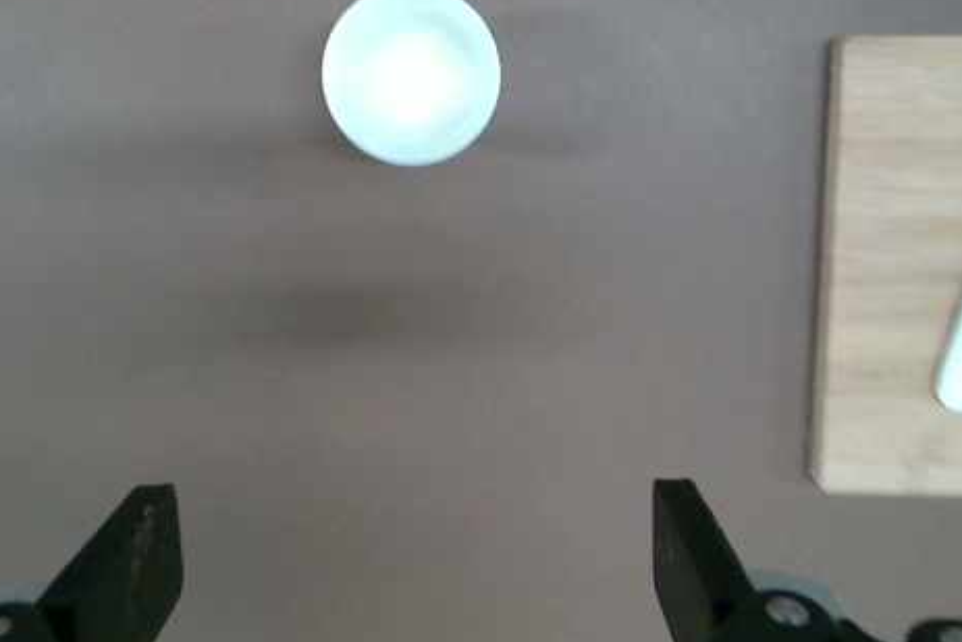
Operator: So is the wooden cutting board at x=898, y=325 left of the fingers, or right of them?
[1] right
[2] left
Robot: [1]
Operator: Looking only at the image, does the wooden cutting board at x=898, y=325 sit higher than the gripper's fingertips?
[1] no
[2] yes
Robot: [2]
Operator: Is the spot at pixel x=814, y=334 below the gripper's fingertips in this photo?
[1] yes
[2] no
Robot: [2]
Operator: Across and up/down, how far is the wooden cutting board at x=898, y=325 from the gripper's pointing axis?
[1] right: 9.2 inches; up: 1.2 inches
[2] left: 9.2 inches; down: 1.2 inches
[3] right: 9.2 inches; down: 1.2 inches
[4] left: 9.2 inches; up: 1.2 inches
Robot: [3]
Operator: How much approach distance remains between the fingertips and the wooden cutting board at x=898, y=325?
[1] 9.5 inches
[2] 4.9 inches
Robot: [1]
